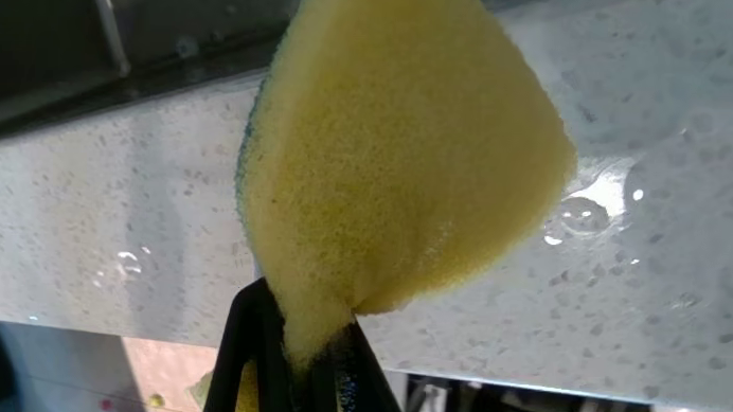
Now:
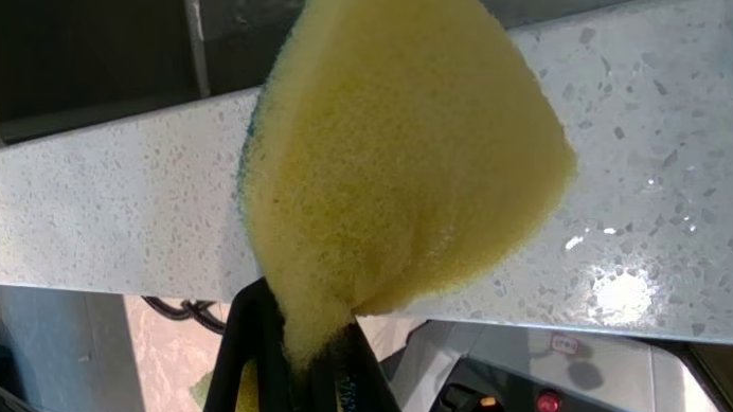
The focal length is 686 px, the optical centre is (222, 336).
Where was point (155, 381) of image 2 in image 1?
[138, 341]
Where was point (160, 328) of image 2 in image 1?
hidden
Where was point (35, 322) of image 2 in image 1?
hidden
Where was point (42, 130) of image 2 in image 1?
out of view
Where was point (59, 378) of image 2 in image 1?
[44, 346]
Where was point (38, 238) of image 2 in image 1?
out of view
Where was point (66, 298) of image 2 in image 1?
hidden
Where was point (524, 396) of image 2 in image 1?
hidden
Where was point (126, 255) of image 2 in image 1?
[37, 287]
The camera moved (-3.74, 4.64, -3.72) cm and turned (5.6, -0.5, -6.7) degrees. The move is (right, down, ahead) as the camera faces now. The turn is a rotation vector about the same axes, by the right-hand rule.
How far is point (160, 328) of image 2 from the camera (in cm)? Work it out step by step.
Same point in image 1: hidden, so can't triangulate
Depth ≈ 190.9 cm
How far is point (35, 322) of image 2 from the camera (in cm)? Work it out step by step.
Same point in image 1: hidden, so can't triangulate
Depth ≈ 241.6 cm
